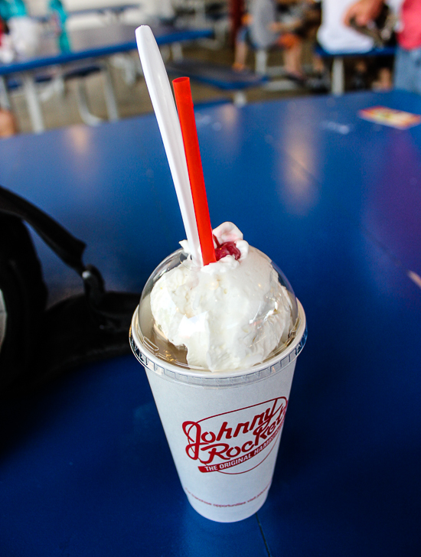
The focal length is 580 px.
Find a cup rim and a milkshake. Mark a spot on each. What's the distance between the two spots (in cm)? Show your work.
Cup rim: at (218, 376), depth ≈ 30.9 cm
Milkshake: at (220, 369), depth ≈ 31.7 cm
Offset in the image plane ≈ 0.2 cm
Depth offset = 31.7 - 30.9 = 0.8 cm
Total distance = √(offset in the image plane² + depth offset²) = √(0.2² + 0.8²) = 0.8 cm
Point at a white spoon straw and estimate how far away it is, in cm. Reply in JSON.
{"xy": [168, 131], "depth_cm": 29.3}
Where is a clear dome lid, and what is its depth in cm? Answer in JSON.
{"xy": [217, 312], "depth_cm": 32.2}
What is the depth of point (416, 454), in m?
0.399
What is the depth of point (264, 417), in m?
0.338
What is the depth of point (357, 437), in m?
0.413
